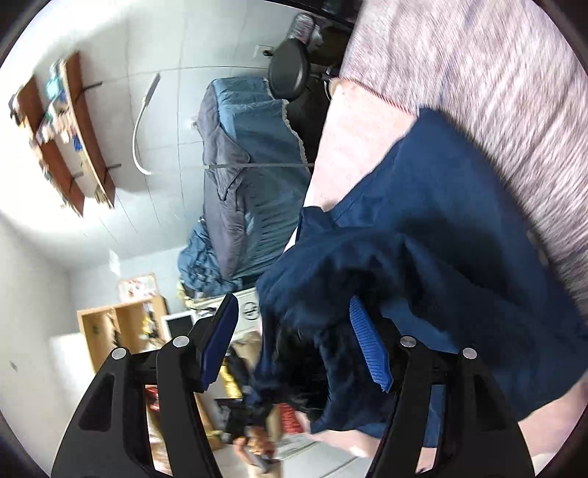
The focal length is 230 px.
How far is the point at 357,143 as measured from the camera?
0.300 m

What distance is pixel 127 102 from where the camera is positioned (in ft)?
2.778

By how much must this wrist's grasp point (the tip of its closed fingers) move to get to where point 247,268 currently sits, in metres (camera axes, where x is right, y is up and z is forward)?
(-0.370, -0.229, 1.811)

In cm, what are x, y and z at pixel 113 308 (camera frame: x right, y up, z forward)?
(-154.8, -62.0, 145.6)

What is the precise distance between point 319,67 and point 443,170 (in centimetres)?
110.7

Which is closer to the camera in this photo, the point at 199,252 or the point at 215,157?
the point at 215,157

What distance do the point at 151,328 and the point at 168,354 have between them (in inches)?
79.33

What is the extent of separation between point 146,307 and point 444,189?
83.40 inches

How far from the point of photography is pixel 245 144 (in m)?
0.807

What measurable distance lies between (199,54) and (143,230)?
6.238 ft

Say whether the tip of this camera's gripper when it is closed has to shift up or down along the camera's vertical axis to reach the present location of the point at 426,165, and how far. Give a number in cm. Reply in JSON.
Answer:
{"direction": "up", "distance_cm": 10.2}

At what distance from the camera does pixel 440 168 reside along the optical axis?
0.156m

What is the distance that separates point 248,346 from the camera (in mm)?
962

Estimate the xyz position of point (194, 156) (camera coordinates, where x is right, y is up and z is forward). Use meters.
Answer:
(-0.721, 0.611, 1.520)

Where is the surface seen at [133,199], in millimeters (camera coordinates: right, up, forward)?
(-1373, 337, 1616)

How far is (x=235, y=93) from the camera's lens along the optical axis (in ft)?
2.742

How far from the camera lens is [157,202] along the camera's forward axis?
1.803m

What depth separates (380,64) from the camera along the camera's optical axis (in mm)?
205

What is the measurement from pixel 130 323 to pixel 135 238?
1.030m

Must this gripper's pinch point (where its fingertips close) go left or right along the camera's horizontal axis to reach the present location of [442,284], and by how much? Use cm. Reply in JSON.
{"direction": "right", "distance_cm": 10.0}

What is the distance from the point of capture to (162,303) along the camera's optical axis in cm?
164.6

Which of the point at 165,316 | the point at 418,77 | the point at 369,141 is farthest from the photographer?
the point at 165,316

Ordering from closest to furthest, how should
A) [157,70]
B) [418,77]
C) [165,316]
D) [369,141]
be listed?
[418,77] < [369,141] < [157,70] < [165,316]

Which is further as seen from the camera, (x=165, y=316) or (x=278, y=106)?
(x=165, y=316)

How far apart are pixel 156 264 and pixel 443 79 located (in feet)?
10.409

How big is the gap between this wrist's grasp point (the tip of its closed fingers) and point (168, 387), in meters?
0.087

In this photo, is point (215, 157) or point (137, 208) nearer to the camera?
point (215, 157)
